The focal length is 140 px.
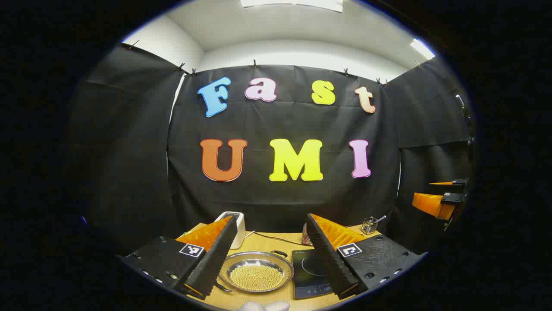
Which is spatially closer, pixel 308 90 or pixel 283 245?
pixel 283 245

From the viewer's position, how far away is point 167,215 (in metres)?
0.664

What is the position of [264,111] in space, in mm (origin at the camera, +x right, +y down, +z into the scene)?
(-68, -325, 811)

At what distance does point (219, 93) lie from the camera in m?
0.804

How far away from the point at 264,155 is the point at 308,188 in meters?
0.338

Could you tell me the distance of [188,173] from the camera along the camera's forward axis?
75.3 centimetres

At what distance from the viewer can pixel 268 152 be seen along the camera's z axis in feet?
2.596

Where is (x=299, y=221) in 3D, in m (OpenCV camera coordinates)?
(0.148, 0.447, 0.759)

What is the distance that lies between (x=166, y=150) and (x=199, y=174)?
35.0 centimetres

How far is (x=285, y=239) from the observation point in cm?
60.6

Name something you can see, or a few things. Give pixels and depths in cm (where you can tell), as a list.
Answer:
- wire holder (369, 225)
- wooden table (276, 242): 58.6 cm
- pot (256, 272)
- induction cooktop (311, 273)

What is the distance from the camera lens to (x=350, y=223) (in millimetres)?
759

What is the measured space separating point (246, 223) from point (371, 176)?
0.884 meters

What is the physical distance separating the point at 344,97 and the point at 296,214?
967 millimetres

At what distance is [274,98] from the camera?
807 mm

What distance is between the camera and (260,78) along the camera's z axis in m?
0.817

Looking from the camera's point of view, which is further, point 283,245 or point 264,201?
point 264,201
